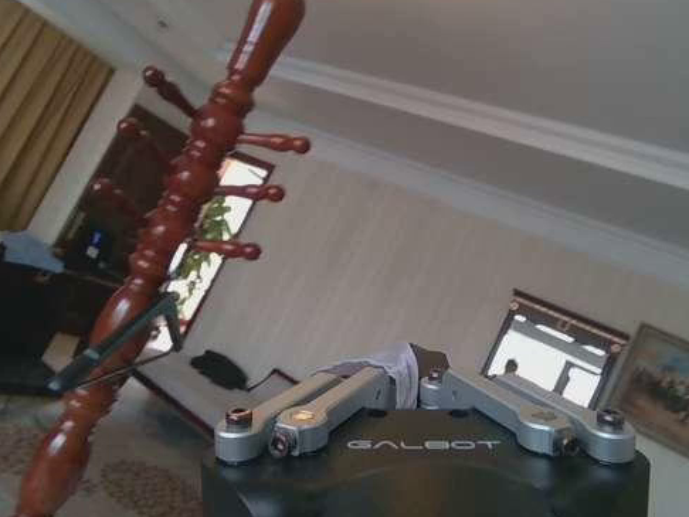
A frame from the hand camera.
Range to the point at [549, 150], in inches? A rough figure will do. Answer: Roughly 110 in from the viewpoint.
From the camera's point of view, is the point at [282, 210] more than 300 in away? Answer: no
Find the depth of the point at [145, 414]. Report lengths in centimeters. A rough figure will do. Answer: About 403 cm from the camera.
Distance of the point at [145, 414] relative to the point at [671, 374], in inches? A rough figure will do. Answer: My estimate is 136 in.
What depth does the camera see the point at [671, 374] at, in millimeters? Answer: That's 3133 mm.
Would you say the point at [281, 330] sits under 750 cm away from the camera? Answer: yes
